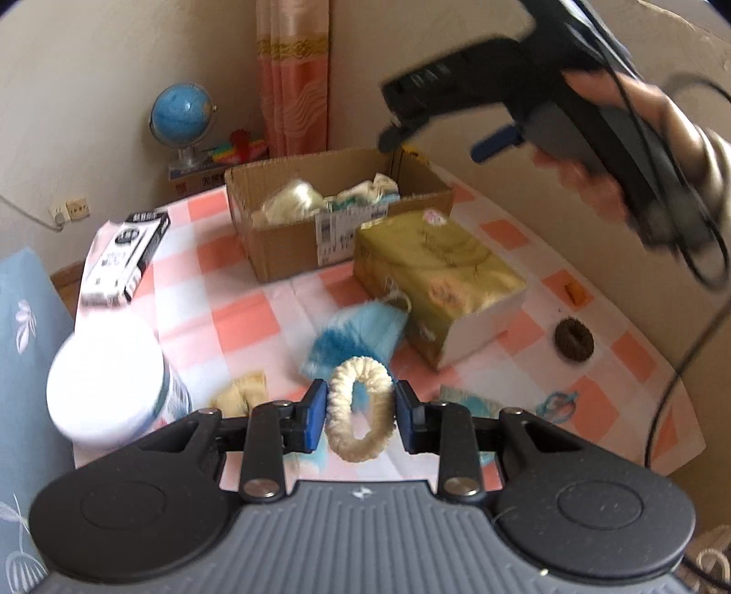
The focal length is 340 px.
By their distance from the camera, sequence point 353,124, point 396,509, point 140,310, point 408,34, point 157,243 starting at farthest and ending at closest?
point 353,124
point 408,34
point 157,243
point 140,310
point 396,509

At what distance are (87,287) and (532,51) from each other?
43.7 cm

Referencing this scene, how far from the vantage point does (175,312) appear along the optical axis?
11.65 inches

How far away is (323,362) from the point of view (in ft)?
0.787

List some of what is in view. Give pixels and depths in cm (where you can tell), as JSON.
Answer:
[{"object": "cream fuzzy hair tie", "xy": [360, 413]}, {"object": "white jar", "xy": [109, 379], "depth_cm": 16.8}, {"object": "brown hair tie", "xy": [574, 341]}, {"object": "black-and-white carton", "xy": [123, 255], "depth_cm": 32.0}, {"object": "gold tissue pack", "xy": [438, 283], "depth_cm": 24.9}, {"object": "cardboard box", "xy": [292, 241], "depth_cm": 29.8}]

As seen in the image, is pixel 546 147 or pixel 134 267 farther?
pixel 134 267

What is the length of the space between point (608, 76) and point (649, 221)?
78mm

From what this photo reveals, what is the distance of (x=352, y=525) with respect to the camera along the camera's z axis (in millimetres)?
51

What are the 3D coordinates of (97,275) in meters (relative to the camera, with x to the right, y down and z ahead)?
(-0.295, -0.035, 0.295)

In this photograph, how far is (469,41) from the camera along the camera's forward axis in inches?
14.83

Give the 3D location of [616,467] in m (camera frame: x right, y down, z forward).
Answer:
(0.057, 0.036, 0.054)

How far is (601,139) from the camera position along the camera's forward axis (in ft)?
0.416

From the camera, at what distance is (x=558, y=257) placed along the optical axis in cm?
38.8

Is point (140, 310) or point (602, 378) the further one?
point (140, 310)

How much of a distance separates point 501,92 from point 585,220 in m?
0.279

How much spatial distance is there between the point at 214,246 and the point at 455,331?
285 mm

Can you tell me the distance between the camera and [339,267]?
1.137 ft

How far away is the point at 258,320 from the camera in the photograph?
0.966 feet
